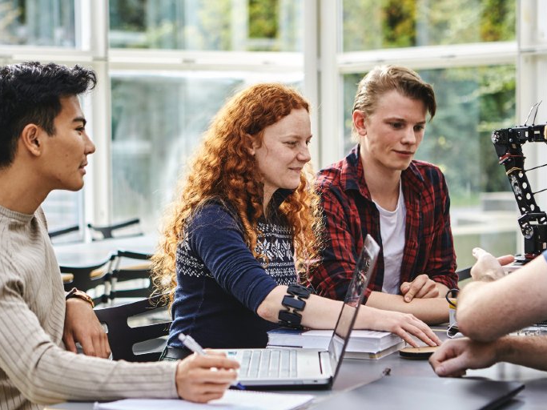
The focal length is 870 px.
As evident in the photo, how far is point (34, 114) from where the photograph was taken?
176cm

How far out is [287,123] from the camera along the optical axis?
235 cm

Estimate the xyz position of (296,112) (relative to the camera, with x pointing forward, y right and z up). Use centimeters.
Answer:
(237, 6, 25)

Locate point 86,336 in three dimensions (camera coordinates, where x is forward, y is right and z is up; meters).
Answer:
(1.89, -0.41, -0.29)

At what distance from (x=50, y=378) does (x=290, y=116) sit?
1.10 metres

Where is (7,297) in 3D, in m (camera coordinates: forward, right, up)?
(1.58, -0.49, -0.17)

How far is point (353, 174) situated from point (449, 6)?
339 cm

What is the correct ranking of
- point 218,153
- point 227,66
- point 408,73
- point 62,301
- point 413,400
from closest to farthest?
point 413,400
point 62,301
point 218,153
point 408,73
point 227,66

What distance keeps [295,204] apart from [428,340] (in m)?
0.64

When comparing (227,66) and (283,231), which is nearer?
(283,231)

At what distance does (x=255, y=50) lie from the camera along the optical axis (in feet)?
21.3

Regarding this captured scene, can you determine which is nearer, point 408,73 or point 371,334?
point 371,334

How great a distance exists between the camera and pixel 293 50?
259 inches

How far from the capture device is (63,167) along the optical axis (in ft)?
5.91

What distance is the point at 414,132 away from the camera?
2.76m

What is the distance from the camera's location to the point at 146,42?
242 inches

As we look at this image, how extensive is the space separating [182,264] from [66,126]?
56cm

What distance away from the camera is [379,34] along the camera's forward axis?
6.17 m

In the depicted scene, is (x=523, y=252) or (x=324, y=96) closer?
(x=523, y=252)

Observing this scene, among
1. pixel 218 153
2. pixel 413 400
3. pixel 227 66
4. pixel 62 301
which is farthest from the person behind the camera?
pixel 227 66

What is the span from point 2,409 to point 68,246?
349 cm

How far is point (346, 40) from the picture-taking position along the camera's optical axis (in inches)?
251

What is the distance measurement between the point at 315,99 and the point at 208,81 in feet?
2.61
